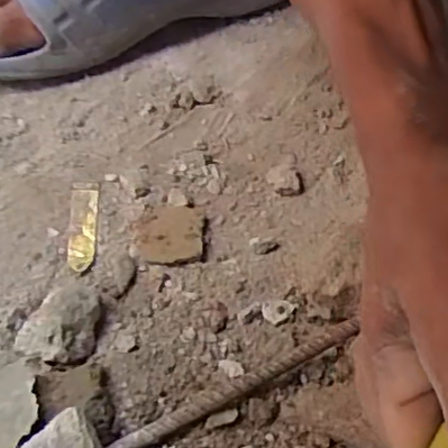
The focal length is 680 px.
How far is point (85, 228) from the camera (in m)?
0.376
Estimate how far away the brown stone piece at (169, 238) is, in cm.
37.6
